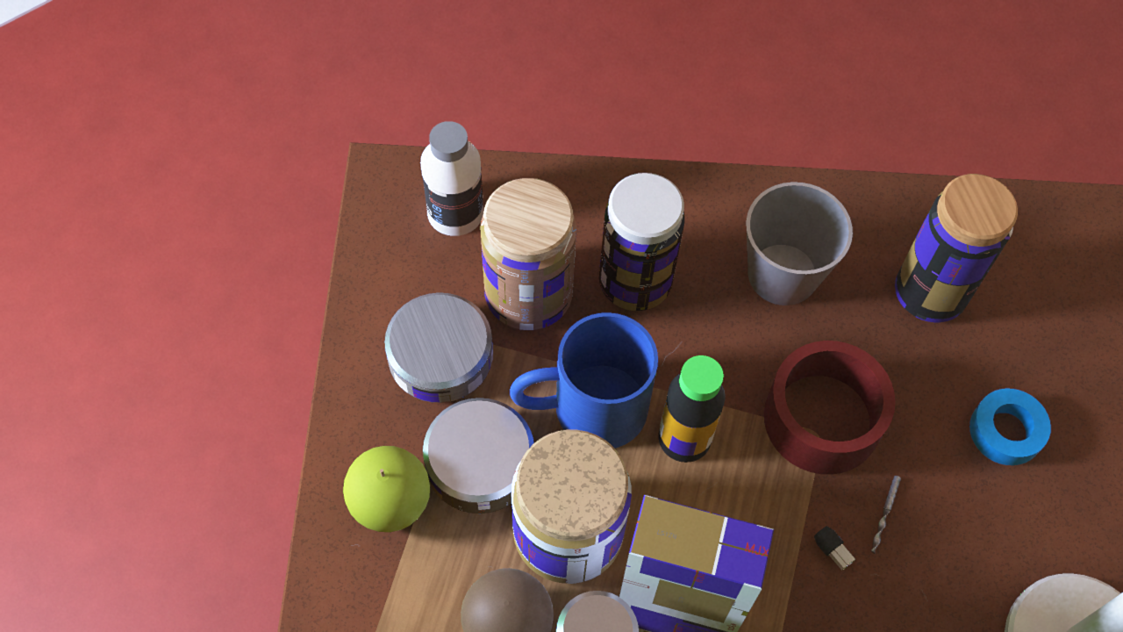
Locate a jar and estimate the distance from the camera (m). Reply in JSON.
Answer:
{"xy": [570, 506], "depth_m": 0.921}

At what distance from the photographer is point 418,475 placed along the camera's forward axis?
0.997 m

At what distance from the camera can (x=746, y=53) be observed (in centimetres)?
213.5

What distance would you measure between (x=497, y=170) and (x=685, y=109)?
0.960 m

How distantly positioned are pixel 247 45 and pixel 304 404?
0.630 metres

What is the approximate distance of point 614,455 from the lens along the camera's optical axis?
3.077 feet

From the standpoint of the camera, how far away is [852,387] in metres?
1.088

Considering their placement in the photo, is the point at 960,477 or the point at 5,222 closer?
the point at 960,477

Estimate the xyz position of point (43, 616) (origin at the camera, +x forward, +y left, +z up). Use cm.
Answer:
(171.1, 66.0, -38.3)

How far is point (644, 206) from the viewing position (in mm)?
1017

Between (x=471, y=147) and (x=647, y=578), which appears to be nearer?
(x=647, y=578)

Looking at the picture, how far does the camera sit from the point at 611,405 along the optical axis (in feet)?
3.219

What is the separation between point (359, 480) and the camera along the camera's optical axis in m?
0.988

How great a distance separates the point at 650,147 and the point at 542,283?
105.6cm

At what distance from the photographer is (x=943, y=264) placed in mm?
1035

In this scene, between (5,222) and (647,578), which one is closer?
(647,578)

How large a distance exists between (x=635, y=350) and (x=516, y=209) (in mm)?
144

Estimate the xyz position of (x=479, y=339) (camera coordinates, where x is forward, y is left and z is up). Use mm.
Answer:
(1064, 65, -18)
